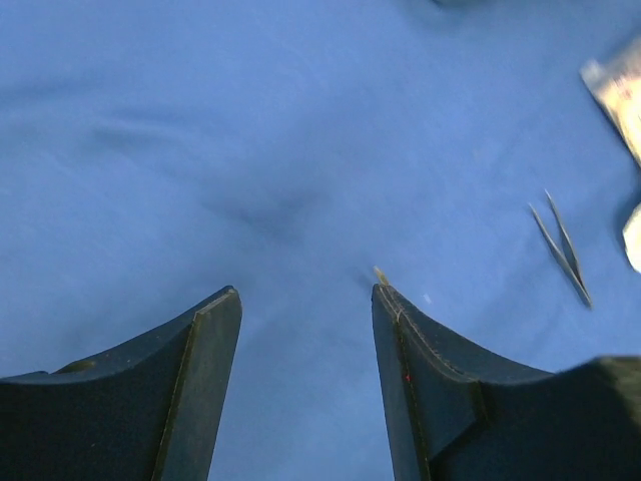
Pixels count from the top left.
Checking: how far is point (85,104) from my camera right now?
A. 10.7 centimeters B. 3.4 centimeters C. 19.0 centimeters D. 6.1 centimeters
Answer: C
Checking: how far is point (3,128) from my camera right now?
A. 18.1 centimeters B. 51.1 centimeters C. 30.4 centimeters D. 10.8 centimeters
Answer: A
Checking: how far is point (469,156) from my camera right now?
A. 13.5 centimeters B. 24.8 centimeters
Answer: B
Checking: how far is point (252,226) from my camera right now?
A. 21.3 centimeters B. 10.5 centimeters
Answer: A
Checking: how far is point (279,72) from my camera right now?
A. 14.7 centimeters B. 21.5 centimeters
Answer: B
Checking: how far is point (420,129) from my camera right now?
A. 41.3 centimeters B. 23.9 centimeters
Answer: B
